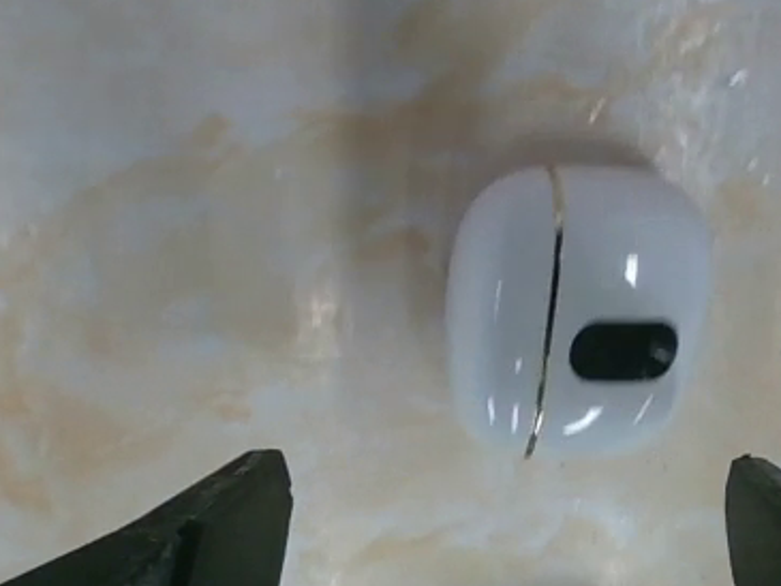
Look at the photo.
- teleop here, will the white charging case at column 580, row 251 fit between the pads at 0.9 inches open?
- Nope
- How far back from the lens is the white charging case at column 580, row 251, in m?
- 0.145 metres
